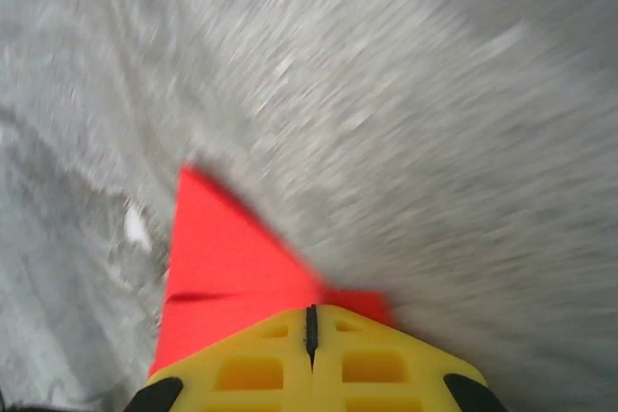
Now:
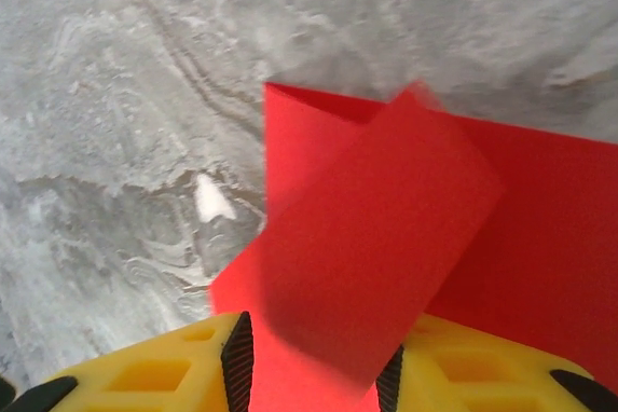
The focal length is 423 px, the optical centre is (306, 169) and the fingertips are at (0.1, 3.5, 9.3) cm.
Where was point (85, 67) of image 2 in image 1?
[61, 47]
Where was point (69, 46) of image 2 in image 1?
[50, 21]
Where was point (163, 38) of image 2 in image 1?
[125, 75]
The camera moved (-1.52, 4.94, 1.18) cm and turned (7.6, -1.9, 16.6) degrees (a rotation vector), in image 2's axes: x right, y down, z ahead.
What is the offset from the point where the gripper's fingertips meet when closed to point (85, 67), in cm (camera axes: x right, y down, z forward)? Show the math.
In image 1: (61, 47)
Lens distortion: small
Without the rotation = (61, 47) rotated by (-7.6, 1.9, -16.6) degrees = (68, 176)
Parallax in y = 176 - 67 = 109 px
Pixels from centre = 176 - 169 = 7 px
Depth = (focal length · move down - pixels from centre · move ahead) / parallax = (423 · 4.94 - 7 · 1.18) / 109 = (2089.62 - 8.26) / 109 = 2081.36 / 109 = 19.1 cm
Right of the camera ≈ -10.1 cm
Down from the camera ≈ -4.7 cm
Offset = (right, down, depth) - fingertips = (-10.1, -4.7, 19.1) - (0.1, 3.5, 9.3) = (-10.2, -8.2, 9.8) cm
If I closed now, would that point be between the fingertips? no
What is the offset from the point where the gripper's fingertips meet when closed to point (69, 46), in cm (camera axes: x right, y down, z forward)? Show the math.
In image 1: (50, 21)
Lens distortion: small
Without the rotation = (50, 21) rotated by (-7.6, 1.9, -16.6) degrees = (53, 156)
Parallax in y = 156 - 46 = 110 px
Pixels from centre = 156 - 169 = -13 px
Depth = (focal length · move down - pixels from centre · move ahead) / parallax = (423 · 4.94 - (-13) · 1.18) / 110 = (2089.62 - (-15.34)) / 110 = 2104.96 / 110 = 19.1 cm
Right of the camera ≈ -10.8 cm
Down from the camera ≈ -5.7 cm
Offset = (right, down, depth) - fingertips = (-10.8, -5.7, 19.1) - (0.1, 3.5, 9.3) = (-10.9, -9.2, 9.8) cm
If I closed now, would that point be between the fingertips? no
